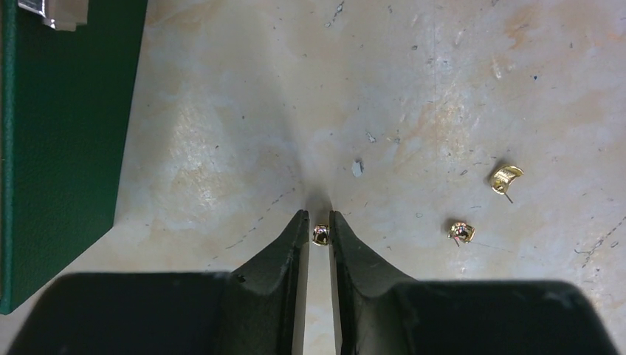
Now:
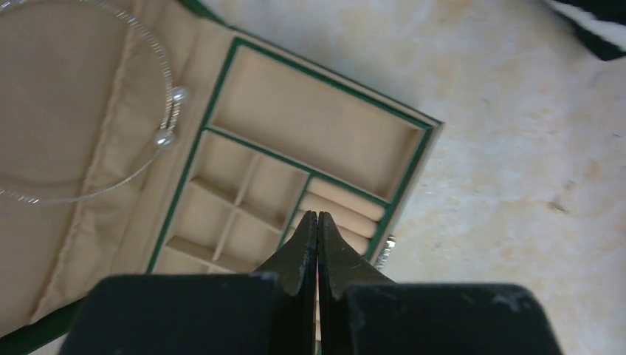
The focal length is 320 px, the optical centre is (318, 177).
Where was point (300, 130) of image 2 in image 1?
out of view
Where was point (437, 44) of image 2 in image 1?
out of view
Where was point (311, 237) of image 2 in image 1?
on the gripper
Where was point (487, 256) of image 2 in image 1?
[469, 35]
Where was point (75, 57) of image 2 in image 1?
out of view
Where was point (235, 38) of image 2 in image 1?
out of view
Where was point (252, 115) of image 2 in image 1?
out of view
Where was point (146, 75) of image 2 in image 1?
out of view
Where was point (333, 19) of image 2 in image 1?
out of view
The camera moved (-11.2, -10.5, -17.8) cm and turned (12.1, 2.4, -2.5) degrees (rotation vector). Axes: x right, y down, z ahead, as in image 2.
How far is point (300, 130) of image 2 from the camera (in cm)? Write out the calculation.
Match in image 1: out of view, so can't triangulate
Depth by eye ≈ 25.0 cm
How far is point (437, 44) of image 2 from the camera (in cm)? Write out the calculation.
Match in image 1: out of view, so can't triangulate
Depth by eye ≈ 28.3 cm
